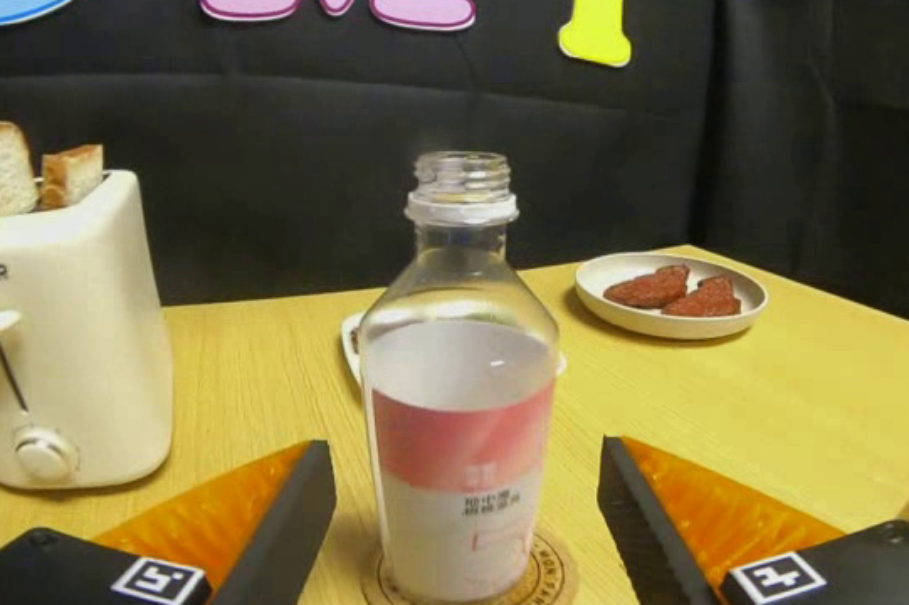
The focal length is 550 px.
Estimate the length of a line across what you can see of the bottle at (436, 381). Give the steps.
Physical span ≈ 5.6 cm
Edge pixels: (358, 385), (558, 376)
Span in the image = √((558 - 358)² + (385 - 376)²) = 200 px
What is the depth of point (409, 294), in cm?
14.9
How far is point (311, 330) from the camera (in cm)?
44.7
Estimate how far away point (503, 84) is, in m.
0.710
